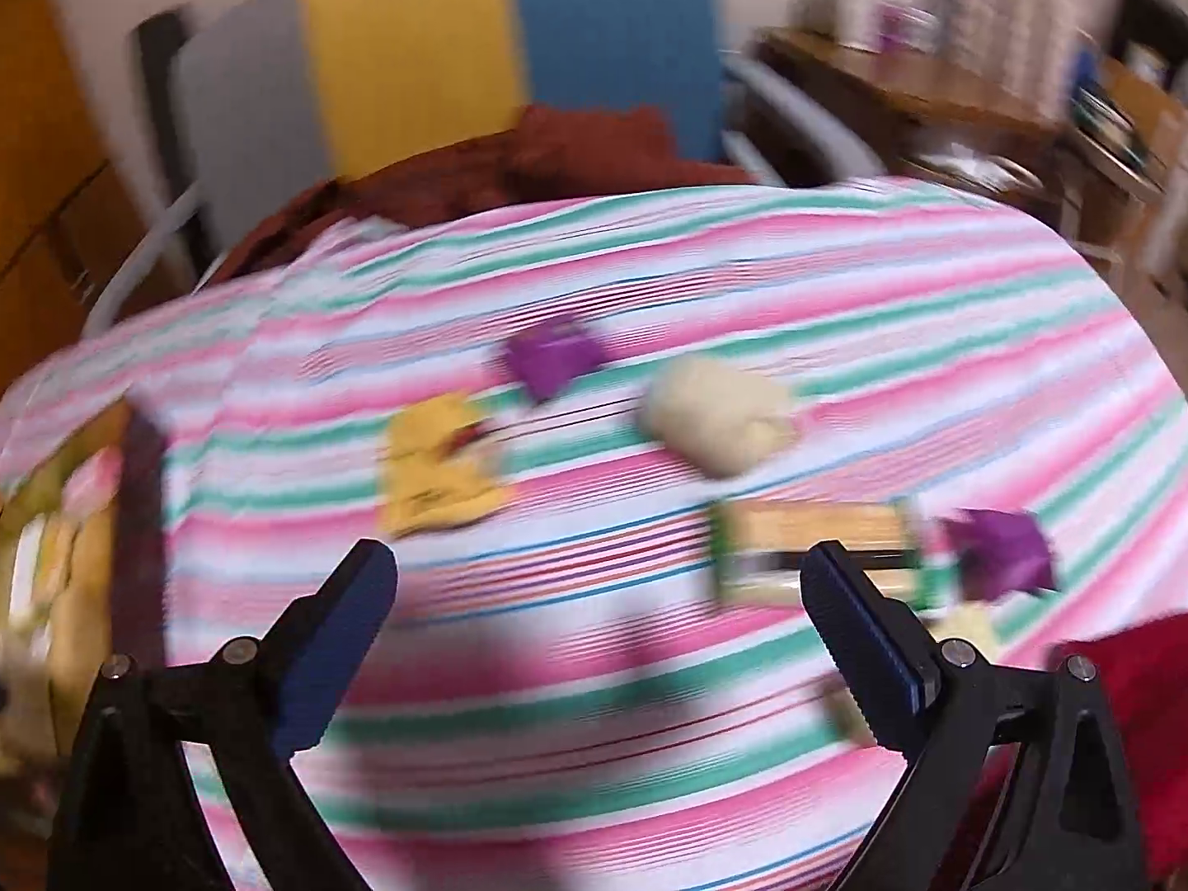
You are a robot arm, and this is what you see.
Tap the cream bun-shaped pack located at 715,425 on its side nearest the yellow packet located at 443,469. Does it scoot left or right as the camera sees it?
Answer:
right
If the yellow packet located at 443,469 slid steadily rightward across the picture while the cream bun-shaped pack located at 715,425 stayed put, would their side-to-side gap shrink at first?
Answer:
yes
